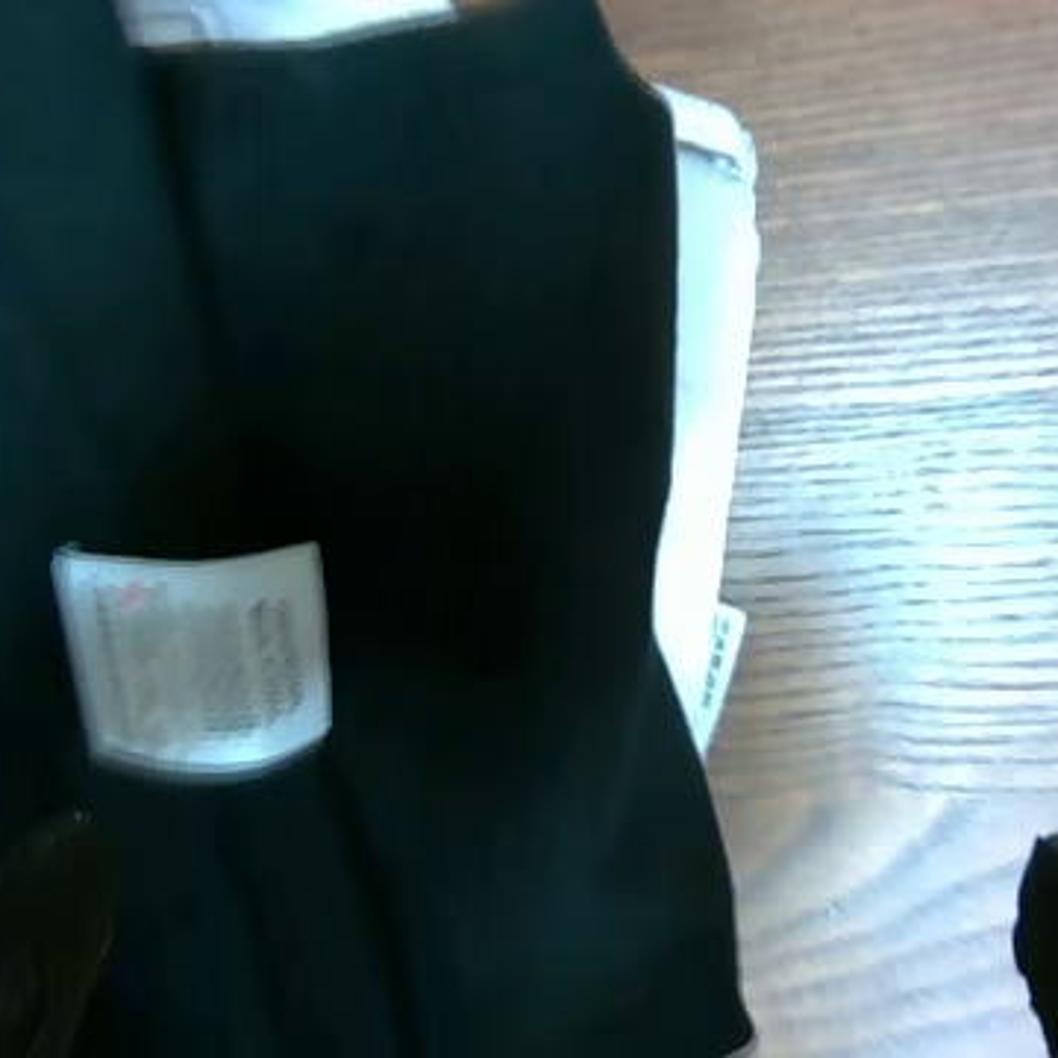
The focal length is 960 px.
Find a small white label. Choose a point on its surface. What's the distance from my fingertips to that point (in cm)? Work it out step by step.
Where the fingertips would meet: pixel (561, 871), depth ≈ 9.5 cm
Small white label: pixel (192, 633), depth ≈ 11.3 cm
Ahead = object depth - fingertip depth = 11.3 - 9.5 = 1.8 cm
Right of the fingertips ≈ -4.4 cm
Down from the fingertips ≈ -2.2 cm
Straight-line distance = √(ahead² + right² + down²) = √(1.8² + (-4.4)² + (-2.2)²) = 5.2 cm
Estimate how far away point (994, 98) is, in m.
0.211
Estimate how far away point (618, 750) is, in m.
0.134
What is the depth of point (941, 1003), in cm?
21.7
